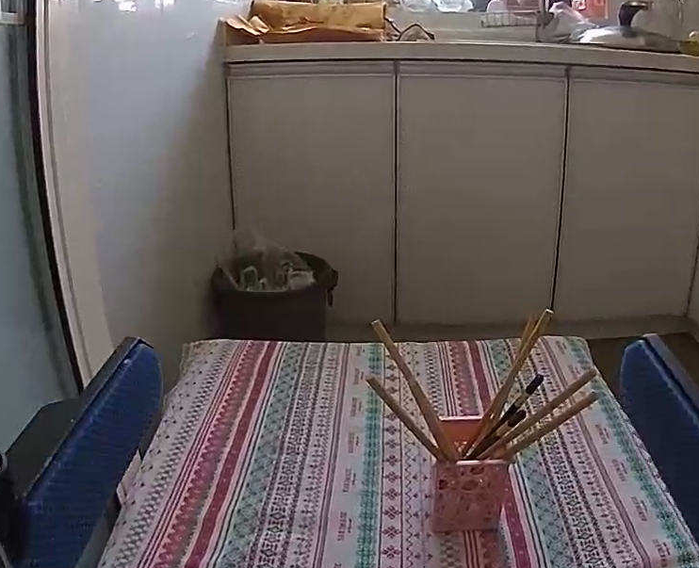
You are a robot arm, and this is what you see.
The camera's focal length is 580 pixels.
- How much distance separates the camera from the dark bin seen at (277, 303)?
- It's roughly 116.8 centimetres from the lens.
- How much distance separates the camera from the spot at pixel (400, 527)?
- It's roughly 55.3 centimetres from the lens.
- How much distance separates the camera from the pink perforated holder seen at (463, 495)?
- It's roughly 52.0 centimetres from the lens.
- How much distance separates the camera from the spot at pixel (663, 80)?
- It's roughly 115.9 centimetres from the lens.
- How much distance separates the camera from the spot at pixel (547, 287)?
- It's roughly 139.1 centimetres from the lens.
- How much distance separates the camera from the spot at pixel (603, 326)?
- It's roughly 142.7 centimetres from the lens.
